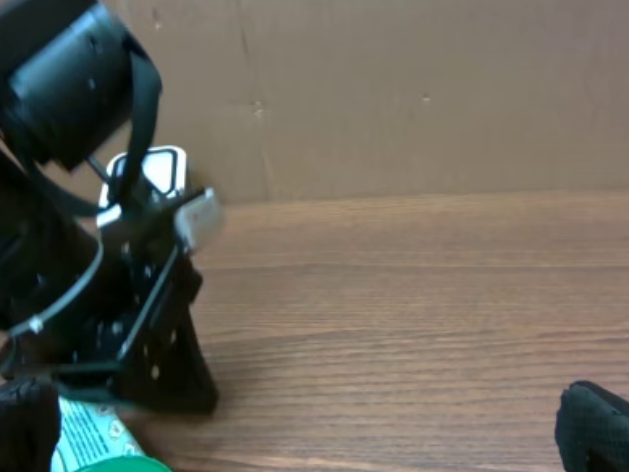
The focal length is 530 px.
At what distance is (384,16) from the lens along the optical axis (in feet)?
1.769

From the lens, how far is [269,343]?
0.411 meters

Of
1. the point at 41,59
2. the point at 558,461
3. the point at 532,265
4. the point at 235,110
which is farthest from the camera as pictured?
the point at 235,110

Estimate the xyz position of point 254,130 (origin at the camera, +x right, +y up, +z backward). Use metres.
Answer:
(-0.071, 0.127, -0.621)

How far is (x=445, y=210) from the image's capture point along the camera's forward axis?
0.583 metres

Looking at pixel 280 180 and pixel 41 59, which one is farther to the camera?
pixel 280 180

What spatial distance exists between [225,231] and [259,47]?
210 mm

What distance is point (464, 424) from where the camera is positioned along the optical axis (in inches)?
12.64

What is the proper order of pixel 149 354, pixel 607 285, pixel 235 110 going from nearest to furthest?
pixel 149 354
pixel 607 285
pixel 235 110

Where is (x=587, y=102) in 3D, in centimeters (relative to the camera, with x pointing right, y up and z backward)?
(28.8, 14.1, -54.7)

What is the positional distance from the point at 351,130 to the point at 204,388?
38.0cm

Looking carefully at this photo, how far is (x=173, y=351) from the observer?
28.7 centimetres

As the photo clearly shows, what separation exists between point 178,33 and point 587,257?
480 mm

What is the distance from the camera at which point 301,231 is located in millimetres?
573

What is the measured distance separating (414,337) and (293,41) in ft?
1.143

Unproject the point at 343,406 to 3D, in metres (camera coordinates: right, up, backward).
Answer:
(0.019, -0.110, -0.345)

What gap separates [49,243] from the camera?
0.714 feet

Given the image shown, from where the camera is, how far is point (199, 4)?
1.843 ft

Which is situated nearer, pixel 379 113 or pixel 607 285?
pixel 607 285

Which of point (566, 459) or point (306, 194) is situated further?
point (306, 194)

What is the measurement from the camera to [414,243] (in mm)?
523

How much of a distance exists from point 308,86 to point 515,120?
0.231 meters

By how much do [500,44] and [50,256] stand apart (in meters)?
0.484
